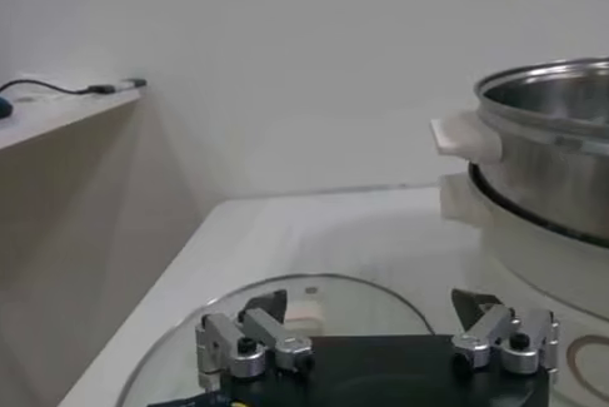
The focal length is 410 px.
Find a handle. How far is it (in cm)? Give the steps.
Location: (465, 139)
Edges: (434, 137), (499, 137)
Size in pixels = 499 - 434 = 65 px
Actual size ≈ 4.9 cm
Depth = focal length · actual size / size in pixels = 410 · 4.9 / 65 = 30.9 cm
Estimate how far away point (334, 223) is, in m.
0.62
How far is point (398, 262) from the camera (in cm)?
51.1
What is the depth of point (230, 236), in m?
0.61
